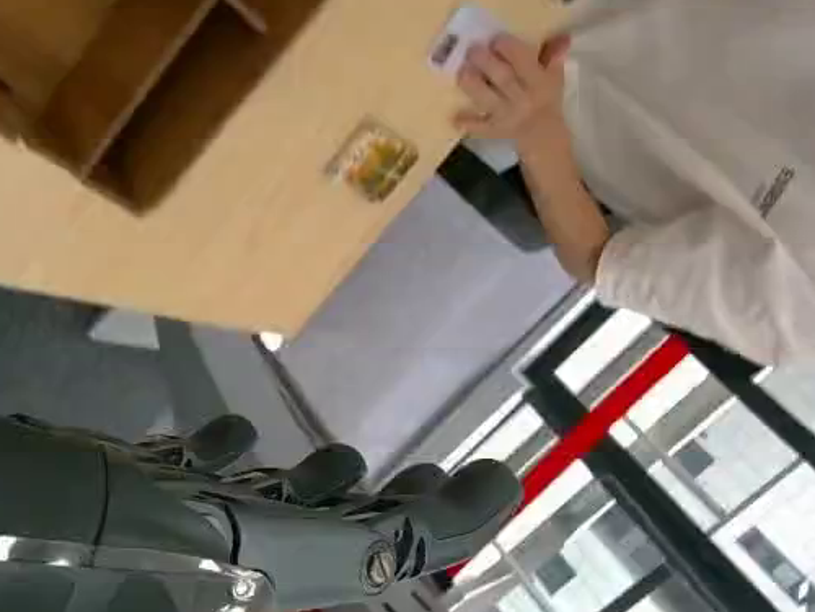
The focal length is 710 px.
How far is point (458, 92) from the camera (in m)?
0.613
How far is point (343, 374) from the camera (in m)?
2.594
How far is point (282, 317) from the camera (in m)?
0.686
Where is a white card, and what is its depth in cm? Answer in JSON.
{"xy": [463, 33], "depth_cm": 55.8}
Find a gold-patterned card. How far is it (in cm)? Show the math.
Location: (375, 160)
Opposite edges: (353, 190), (392, 130)
Apparent size = √((392 − 353)² + (190 − 130)²) = 72 px
True size ≈ 6.0 cm
Distance from the camera = focal length × true size / apparent size = 710 × 6.0 / 72 = 59.2 cm
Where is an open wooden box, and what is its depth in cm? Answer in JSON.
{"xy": [113, 59], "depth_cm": 30.3}
